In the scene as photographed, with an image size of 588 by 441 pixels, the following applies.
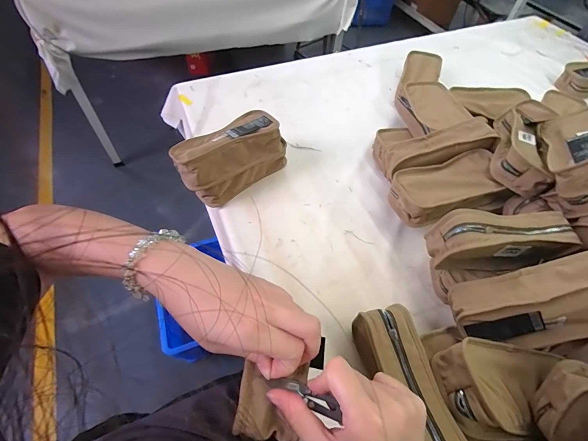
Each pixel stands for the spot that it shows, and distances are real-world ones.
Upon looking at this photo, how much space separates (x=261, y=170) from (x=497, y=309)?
1.402ft

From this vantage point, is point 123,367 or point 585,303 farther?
point 123,367

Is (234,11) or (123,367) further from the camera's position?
(234,11)

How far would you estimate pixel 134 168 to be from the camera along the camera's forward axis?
164.4 centimetres

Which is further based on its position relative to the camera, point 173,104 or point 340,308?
point 173,104

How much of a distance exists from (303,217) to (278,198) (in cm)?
6.2

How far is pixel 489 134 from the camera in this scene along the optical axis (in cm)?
52.4

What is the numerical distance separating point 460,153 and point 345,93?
354 mm

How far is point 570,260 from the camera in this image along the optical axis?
1.214 ft

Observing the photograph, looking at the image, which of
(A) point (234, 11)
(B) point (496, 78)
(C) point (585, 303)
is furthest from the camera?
(A) point (234, 11)

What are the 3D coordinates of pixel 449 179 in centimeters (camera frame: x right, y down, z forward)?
(25.8, -6.8, 51.0)

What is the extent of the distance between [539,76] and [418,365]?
36.71 inches

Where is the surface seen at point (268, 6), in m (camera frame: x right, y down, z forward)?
(-0.101, -0.864, 1.241)

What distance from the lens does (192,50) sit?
131.4 centimetres

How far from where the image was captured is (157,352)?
3.795 feet

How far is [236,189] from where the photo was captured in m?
0.569

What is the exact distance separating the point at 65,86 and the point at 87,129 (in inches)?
10.32

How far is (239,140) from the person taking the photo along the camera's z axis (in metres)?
0.528

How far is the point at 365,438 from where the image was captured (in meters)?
0.197

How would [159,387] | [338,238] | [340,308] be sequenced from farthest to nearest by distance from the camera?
[159,387] > [338,238] > [340,308]

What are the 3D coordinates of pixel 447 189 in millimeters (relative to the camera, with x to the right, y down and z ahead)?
(248, -49, 497)

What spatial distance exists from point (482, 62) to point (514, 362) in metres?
0.870

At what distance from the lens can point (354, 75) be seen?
0.833 metres
